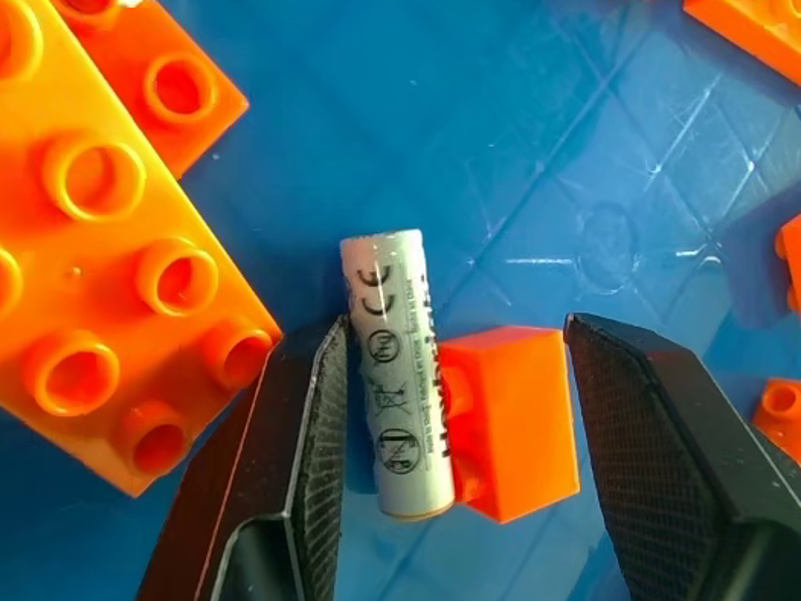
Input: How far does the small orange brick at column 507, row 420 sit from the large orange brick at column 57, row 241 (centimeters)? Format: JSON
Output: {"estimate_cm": 7.2}
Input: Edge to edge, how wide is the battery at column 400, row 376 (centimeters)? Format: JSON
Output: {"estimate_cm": 1.2}
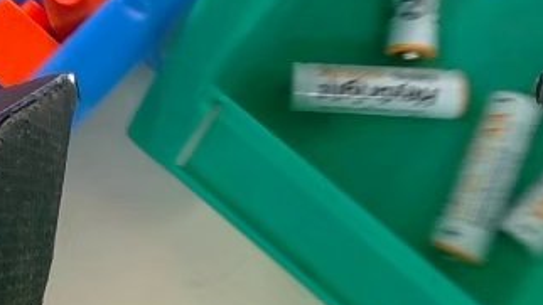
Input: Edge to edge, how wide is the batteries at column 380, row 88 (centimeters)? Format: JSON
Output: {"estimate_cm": 1.4}
